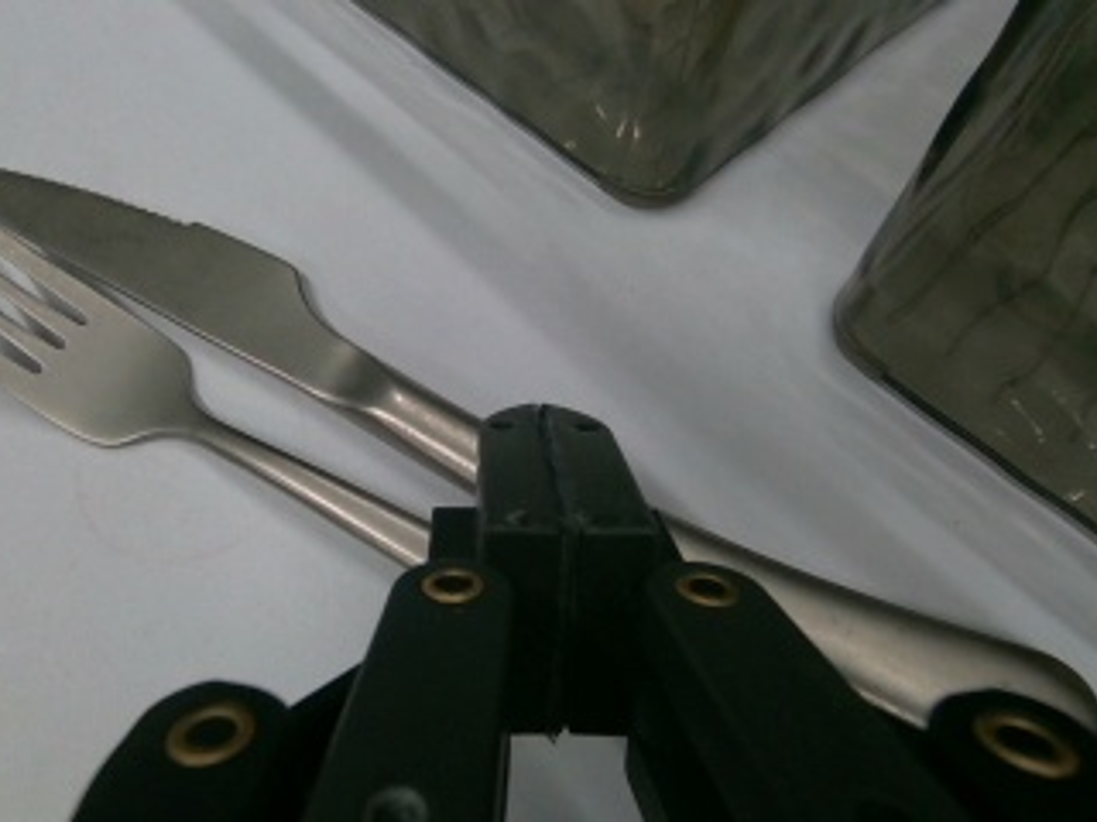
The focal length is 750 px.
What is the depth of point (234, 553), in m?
0.116
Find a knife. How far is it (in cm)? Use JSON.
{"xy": [913, 659], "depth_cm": 8.5}
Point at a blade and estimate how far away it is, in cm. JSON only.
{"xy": [176, 265], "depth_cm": 14.0}
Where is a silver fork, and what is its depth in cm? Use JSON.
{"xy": [87, 364], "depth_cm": 13.3}
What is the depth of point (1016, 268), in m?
0.093
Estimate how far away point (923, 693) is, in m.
0.082
